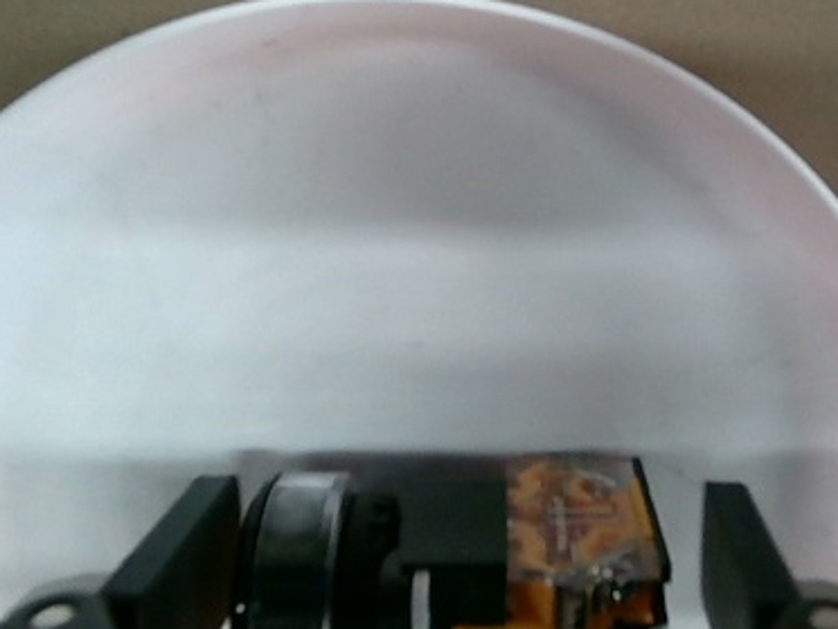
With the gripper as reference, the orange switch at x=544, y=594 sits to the right.
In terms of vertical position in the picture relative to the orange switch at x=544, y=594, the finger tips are further up.
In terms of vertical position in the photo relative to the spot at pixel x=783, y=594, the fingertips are further up.
